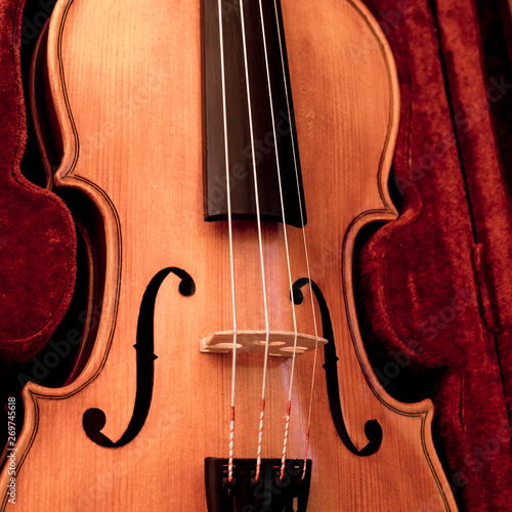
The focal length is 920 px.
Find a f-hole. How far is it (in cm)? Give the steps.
Pixel: (141, 363)
Endpoints: (109, 446), (176, 268)
Size in pixels = sqrt((176 - 109)^2 + (446 - 268)^2) = 190 px
True size: about 7.6 cm
Depth = focal length * true size / size in pixels = 920 * 7.6 / 190 = 36.8 cm
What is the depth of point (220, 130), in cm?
41.2
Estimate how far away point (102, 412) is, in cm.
35.5
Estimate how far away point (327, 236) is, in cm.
43.8
